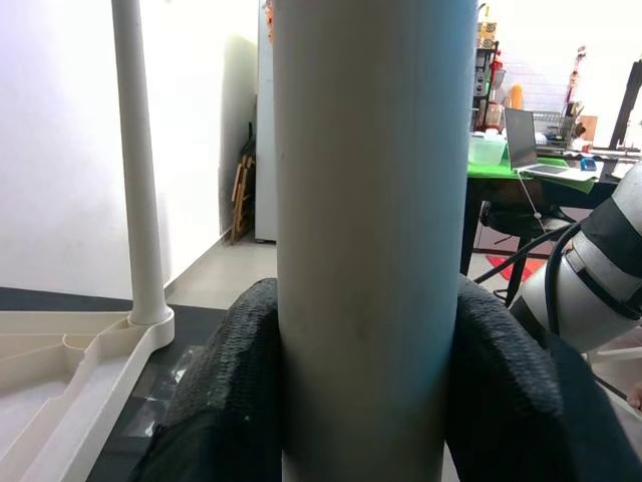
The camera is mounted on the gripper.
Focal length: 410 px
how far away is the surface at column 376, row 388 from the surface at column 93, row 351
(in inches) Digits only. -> 16.4
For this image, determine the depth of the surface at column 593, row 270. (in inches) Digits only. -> 10.4
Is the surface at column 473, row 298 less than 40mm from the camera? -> No
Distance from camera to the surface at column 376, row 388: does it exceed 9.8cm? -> No
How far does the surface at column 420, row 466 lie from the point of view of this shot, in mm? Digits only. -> 70
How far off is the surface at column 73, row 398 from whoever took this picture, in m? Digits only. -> 0.358
